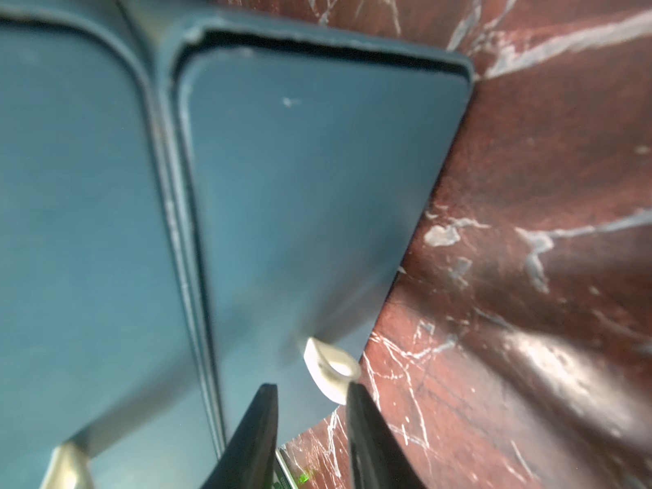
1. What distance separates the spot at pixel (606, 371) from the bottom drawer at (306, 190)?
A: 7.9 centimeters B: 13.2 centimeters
A
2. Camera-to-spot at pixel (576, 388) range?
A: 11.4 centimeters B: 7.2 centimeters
B
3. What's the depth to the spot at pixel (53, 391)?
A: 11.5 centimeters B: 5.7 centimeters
B
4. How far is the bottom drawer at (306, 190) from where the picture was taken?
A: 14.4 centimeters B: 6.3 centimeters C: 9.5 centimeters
B
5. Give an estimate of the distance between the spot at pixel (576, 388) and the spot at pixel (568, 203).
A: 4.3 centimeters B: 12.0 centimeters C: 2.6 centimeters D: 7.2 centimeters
A
